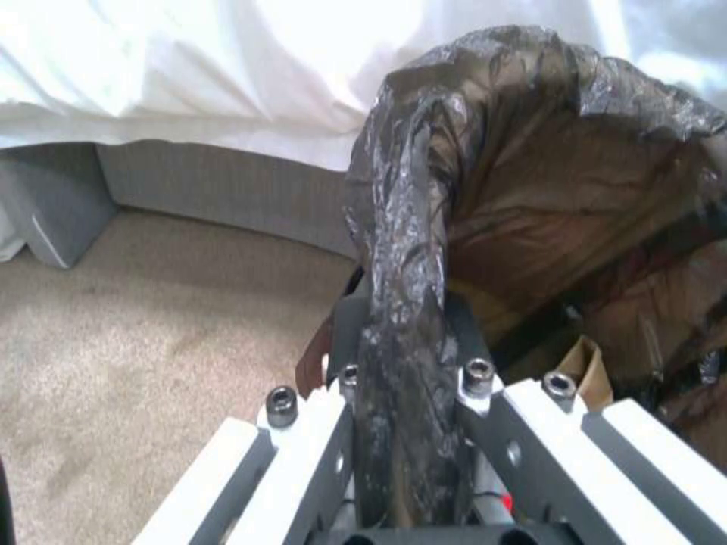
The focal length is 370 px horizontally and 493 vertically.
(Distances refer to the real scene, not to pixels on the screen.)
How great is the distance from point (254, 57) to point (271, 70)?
0.053 feet

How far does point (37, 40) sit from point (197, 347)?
0.940ft

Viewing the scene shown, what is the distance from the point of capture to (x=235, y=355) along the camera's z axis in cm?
48.3

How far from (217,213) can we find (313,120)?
296mm

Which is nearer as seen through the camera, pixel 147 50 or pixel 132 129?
pixel 147 50

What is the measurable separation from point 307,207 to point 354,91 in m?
0.230

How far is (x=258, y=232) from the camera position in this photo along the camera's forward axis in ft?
1.955

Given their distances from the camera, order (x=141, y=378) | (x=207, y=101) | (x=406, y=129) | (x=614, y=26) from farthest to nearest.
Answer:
(x=141, y=378) → (x=207, y=101) → (x=614, y=26) → (x=406, y=129)

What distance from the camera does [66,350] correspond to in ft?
1.529

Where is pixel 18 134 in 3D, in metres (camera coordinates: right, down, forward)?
(-0.381, -0.118, 0.404)

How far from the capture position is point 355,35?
1.010 feet

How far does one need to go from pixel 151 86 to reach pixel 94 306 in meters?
0.290

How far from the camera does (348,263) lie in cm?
57.7

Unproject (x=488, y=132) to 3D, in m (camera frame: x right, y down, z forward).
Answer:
(0.046, -0.039, 0.134)

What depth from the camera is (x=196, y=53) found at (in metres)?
0.324

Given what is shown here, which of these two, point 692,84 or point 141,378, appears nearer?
point 692,84

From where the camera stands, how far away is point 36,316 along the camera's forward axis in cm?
48.8

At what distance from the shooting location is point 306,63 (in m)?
0.321

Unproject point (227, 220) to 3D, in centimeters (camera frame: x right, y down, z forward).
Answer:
(-21.4, -6.6, 58.3)

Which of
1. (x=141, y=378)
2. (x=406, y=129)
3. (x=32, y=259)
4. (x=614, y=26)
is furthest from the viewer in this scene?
(x=32, y=259)

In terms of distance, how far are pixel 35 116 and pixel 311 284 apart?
1.131 feet

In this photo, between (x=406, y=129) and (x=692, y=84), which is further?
(x=692, y=84)

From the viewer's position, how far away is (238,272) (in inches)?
21.87
